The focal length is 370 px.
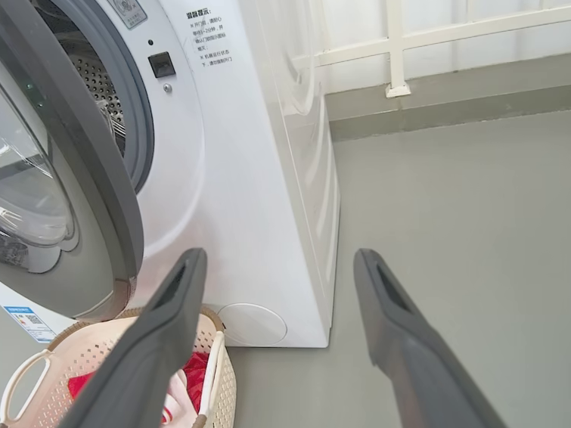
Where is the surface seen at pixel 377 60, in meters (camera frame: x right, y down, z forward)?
(0.295, -0.489, 1.175)

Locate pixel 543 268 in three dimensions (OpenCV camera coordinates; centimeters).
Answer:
(41.8, 8.8, 61.4)

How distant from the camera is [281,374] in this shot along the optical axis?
0.56 metres

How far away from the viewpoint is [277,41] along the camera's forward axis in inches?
15.81

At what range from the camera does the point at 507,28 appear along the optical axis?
1070 mm

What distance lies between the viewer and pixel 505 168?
855mm

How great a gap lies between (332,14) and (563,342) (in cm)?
102.5

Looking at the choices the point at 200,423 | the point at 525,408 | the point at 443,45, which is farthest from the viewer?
the point at 443,45

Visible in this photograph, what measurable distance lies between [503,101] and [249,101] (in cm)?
95.3

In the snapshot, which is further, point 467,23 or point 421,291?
point 467,23

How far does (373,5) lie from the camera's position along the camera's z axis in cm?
109.1

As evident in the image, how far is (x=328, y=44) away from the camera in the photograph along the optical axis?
3.840 ft

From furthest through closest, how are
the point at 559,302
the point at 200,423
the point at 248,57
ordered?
the point at 559,302
the point at 200,423
the point at 248,57

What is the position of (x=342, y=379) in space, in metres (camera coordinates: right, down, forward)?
(0.081, 0.236, 0.537)

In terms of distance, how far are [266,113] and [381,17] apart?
3.129 ft

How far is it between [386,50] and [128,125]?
36.99 inches

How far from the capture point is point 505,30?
3.521 feet

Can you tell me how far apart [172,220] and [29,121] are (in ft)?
0.84

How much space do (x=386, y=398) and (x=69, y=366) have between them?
0.47 metres

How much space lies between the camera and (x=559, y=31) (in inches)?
43.71

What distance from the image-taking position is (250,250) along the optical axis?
463 millimetres

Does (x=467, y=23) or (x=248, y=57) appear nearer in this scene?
(x=248, y=57)

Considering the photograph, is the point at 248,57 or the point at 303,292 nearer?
the point at 248,57
